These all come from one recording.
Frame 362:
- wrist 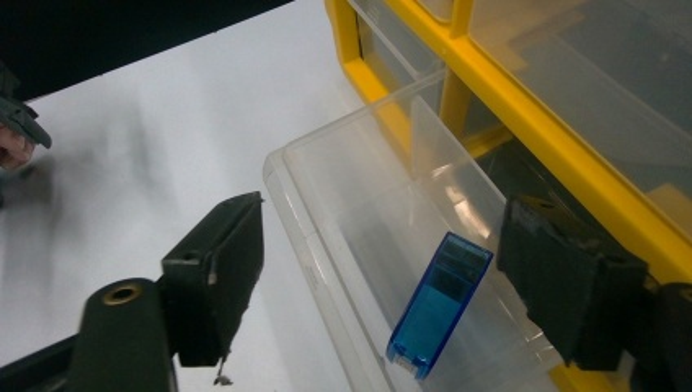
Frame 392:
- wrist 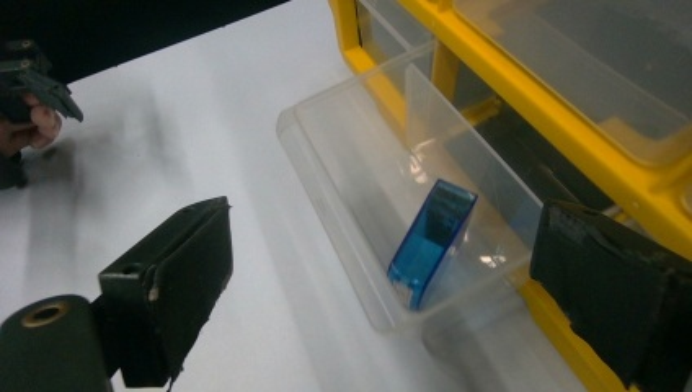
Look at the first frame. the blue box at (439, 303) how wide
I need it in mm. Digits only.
20
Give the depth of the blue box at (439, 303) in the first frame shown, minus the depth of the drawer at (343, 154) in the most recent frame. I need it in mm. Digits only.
-147
